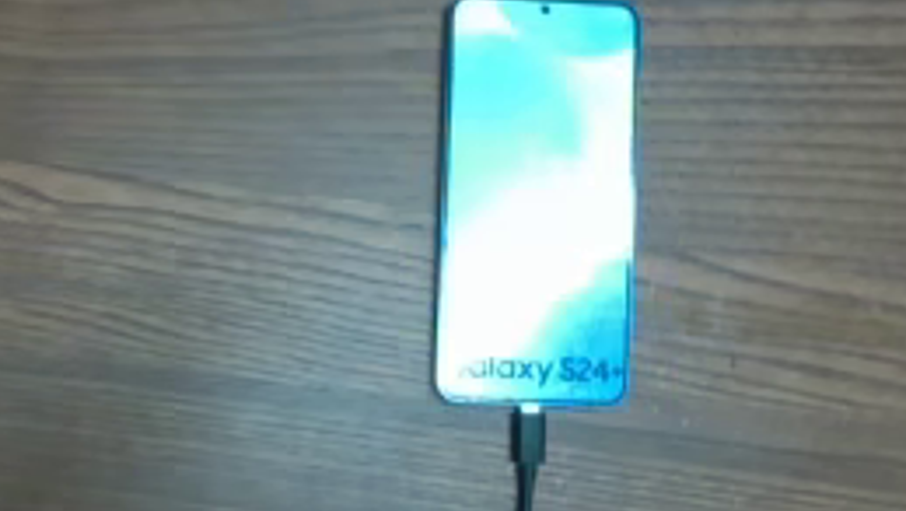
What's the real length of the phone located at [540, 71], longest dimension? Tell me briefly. 15.6 cm end to end.
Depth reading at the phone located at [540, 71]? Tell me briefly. It's about 43.9 cm away.
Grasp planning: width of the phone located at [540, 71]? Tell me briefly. That'd be about 7.5 cm.
